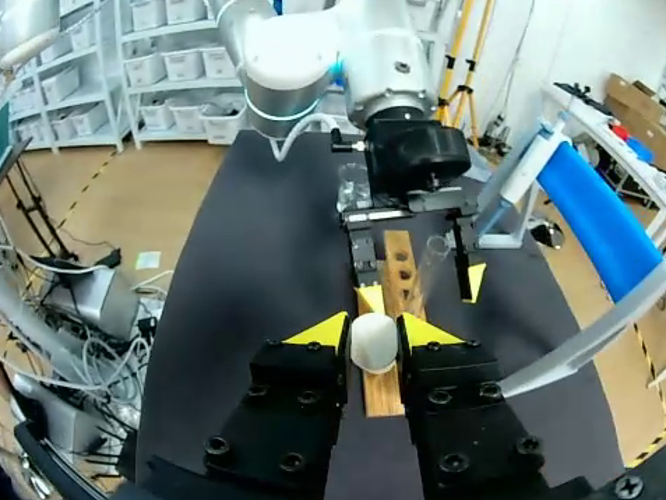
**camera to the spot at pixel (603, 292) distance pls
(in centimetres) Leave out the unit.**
128.3

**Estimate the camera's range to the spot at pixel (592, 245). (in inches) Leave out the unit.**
8.8

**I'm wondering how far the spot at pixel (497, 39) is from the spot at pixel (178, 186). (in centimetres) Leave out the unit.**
269.0

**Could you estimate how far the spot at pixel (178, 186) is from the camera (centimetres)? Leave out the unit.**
173.7

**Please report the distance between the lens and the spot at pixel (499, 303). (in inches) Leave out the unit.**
16.8

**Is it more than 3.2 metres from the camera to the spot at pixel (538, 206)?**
no

